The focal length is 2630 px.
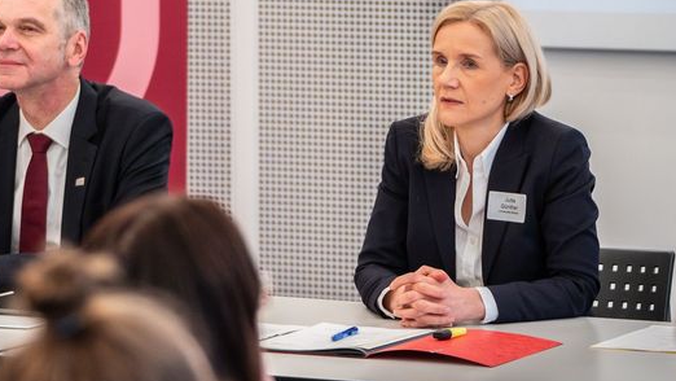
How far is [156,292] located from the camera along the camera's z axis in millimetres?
3209

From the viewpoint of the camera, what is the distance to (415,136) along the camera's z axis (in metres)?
7.25

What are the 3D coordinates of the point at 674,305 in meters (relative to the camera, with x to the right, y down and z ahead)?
(1.30, 0.44, 10.19)

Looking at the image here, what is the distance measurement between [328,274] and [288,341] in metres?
4.88

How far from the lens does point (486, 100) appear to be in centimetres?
708

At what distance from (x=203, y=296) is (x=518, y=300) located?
315cm

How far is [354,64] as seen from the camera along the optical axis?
10.5 metres

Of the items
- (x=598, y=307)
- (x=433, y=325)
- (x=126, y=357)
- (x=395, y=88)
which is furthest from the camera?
(x=395, y=88)

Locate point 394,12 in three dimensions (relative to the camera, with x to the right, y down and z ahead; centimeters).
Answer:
(22, -70, 1036)

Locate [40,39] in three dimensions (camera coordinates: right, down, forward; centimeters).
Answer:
(-88, -45, 781)

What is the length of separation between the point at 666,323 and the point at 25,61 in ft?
7.23

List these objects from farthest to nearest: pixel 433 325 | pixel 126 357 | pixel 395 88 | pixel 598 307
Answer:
pixel 395 88 > pixel 598 307 > pixel 433 325 > pixel 126 357

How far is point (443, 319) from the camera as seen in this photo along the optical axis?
614 centimetres

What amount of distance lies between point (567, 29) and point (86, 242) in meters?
6.26

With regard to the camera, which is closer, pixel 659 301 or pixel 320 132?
pixel 659 301

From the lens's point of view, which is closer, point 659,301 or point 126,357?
point 126,357

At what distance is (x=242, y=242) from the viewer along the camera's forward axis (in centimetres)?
338

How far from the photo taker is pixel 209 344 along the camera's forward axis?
329cm

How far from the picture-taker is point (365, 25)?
10.4m

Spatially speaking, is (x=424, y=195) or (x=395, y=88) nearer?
(x=424, y=195)

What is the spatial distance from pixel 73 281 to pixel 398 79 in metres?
8.04

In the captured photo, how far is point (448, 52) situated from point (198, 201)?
3.73 meters

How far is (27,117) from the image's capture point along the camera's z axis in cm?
781
